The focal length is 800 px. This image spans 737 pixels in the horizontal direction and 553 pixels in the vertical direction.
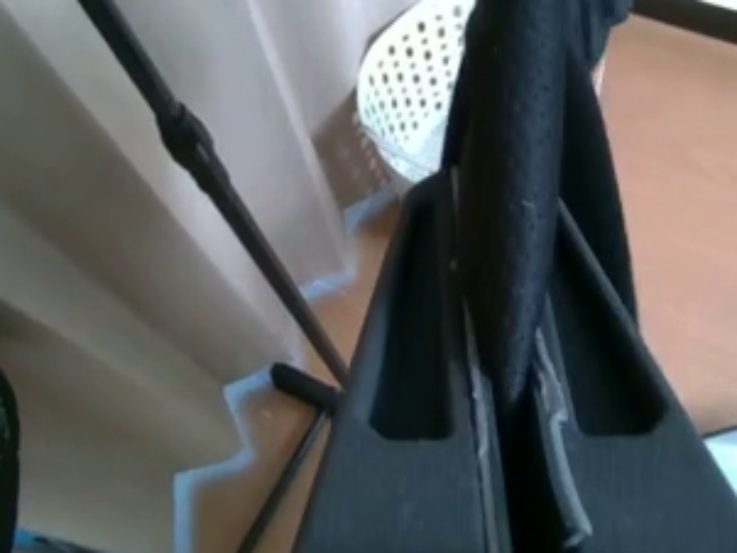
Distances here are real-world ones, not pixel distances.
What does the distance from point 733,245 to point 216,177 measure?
1.03 metres

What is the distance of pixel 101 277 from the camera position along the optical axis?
0.97m

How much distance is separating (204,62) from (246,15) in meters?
0.08

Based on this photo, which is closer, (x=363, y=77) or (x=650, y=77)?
(x=363, y=77)

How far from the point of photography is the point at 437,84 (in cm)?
139.3

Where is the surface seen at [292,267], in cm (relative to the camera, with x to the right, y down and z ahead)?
(-12.1, -1.6, 132.1)

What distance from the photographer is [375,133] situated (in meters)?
1.21

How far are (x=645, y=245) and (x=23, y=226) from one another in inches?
39.67

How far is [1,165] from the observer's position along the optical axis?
75.5 cm

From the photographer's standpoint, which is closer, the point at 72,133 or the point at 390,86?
the point at 72,133

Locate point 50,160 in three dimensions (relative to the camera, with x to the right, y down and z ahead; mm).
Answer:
(-307, -114, 789)

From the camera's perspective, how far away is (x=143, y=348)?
1052mm

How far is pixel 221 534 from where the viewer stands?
1.32m

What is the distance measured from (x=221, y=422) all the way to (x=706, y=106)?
106.4 centimetres

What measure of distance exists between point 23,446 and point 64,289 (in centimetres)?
18.3

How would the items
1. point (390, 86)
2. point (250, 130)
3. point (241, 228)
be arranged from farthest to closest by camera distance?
1. point (390, 86)
2. point (250, 130)
3. point (241, 228)

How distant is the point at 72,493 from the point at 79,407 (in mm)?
146

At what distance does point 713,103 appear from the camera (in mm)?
1487

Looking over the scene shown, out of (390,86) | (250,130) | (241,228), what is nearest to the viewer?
(241,228)

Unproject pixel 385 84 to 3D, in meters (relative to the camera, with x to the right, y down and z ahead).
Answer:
(0.030, -0.321, 1.314)

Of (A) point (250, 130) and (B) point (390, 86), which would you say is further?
(B) point (390, 86)

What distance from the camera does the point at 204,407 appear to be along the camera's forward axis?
1.23 meters

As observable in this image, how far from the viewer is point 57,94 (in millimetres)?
750
